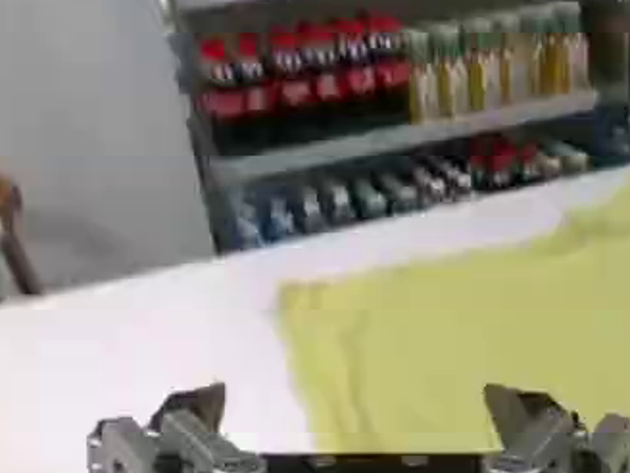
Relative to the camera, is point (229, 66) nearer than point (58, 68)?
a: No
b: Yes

b: Yes

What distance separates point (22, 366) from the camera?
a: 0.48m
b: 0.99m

a: 0.48m

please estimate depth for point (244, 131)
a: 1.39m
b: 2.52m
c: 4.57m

a: 1.39m

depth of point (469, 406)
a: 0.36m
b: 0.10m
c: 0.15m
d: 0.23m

a: 0.36m

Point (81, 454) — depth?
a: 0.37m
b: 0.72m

a: 0.37m

